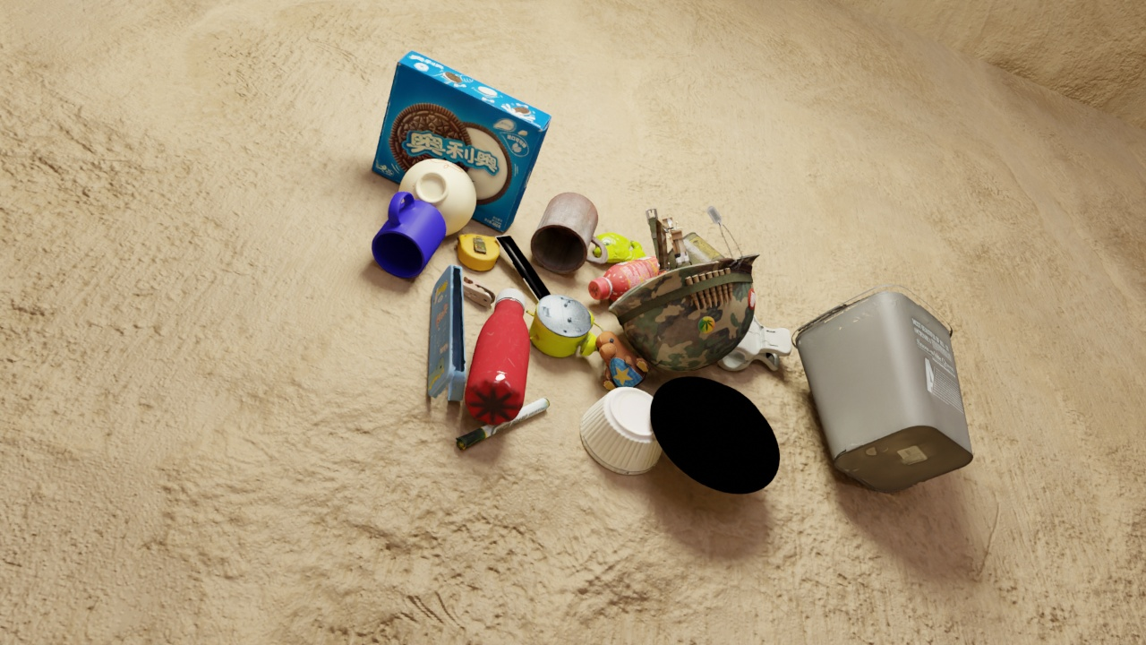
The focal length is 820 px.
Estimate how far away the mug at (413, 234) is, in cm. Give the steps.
Opposite edges: (427, 202), (389, 273)
Real size parallel to the image plane ≈ 11.4 cm
Size in the image = sqrt((427 - 389)^2 + (273 - 202)^2) = 81 px
Depth = focal length * real size / size in the image = 820 * 11.4 / 81 = 115.4 cm
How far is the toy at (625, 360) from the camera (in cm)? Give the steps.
Opposite edges: (611, 331), (611, 390)
Real size parallel to the image plane ≈ 8.3 cm
Size in the image = 390 - 331 = 59 px
Depth = focal length * real size / size in the image = 820 * 8.3 / 59 = 115.4 cm
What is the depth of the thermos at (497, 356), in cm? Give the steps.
Opposite edges: (507, 288), (491, 425)
Real size parallel to the image plane ≈ 18.3 cm
Size in the image = sqrt((507 - 491)^2 + (425 - 288)^2) = 138 px
Depth = focal length * real size / size in the image = 820 * 18.3 / 138 = 108.7 cm
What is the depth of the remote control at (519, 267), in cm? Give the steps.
Opposite edges: (501, 235), (544, 297)
Real size parallel to the image plane ≈ 11.3 cm
Size in the image = sqrt((544 - 501)^2 + (297 - 235)^2) = 75 px
Depth = focal length * real size / size in the image = 820 * 11.3 / 75 = 123.5 cm
